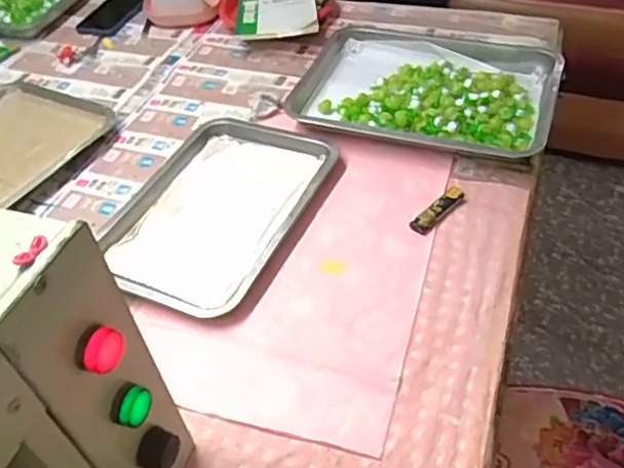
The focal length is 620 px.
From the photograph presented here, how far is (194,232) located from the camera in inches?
29.38

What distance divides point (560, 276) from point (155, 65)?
1055 millimetres

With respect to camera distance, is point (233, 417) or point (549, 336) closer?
point (233, 417)

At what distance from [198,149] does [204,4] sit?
1.235ft

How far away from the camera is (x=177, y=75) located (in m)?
0.979

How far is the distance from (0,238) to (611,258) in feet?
4.904

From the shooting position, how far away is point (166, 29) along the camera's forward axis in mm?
1081

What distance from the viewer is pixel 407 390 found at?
571 mm

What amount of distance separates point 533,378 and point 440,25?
0.770 m

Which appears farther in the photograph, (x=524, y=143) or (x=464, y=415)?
(x=524, y=143)

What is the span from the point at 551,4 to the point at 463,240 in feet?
3.329

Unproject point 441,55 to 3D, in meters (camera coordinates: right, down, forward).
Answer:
(0.191, -0.262, 0.908)

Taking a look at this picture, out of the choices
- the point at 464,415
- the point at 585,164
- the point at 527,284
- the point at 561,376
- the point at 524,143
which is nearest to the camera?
the point at 464,415

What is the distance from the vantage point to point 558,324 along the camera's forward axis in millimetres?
1406

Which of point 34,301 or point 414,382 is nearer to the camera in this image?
point 34,301

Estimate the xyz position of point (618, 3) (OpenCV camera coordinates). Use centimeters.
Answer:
(69.5, -52.3, 139.7)

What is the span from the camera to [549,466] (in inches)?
30.47

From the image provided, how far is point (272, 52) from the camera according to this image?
0.999 m

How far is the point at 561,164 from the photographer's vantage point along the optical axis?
174.4 centimetres

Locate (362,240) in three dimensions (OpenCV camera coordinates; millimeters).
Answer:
(58, 8, 707)

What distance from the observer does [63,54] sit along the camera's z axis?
3.364 ft

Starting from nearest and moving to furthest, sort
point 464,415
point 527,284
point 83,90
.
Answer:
point 464,415 → point 83,90 → point 527,284

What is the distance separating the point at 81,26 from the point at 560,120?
47.76 inches
